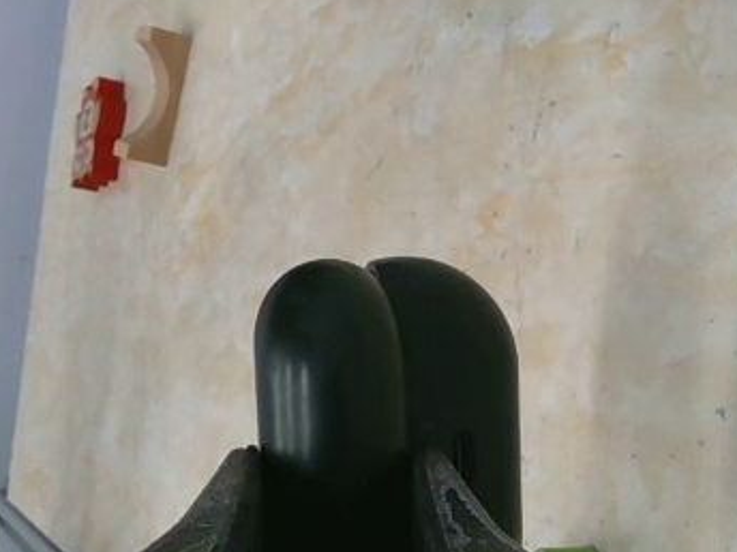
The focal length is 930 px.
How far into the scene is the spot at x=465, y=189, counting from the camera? 12.1 inches
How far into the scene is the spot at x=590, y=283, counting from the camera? 10.0 inches
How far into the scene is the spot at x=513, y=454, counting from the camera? 5.9 inches
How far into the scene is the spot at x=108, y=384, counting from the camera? 23.1 inches
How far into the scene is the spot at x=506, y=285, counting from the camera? 11.1 inches
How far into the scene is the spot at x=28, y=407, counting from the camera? 29.4 inches
